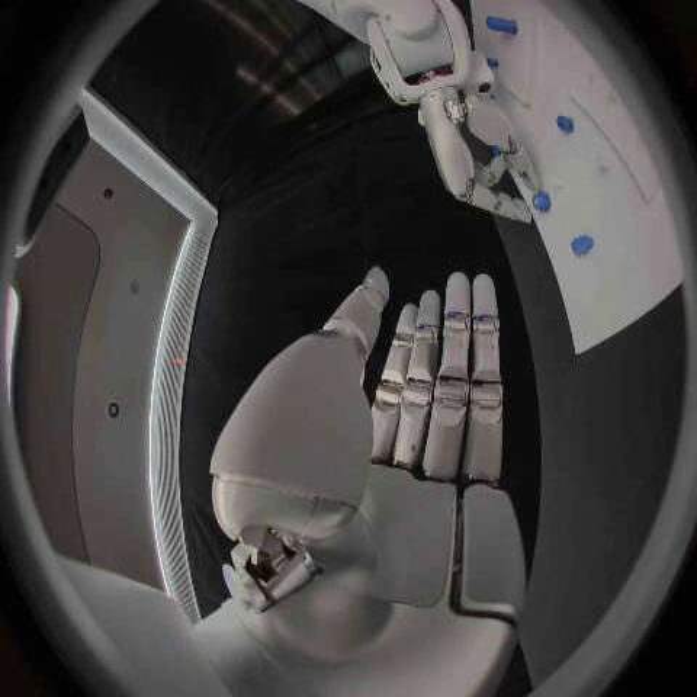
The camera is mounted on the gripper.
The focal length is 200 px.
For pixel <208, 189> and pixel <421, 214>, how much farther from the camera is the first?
43.2cm
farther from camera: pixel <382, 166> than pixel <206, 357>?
nope
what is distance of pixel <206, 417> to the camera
86.1cm
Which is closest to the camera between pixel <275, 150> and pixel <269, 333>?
pixel <269, 333>
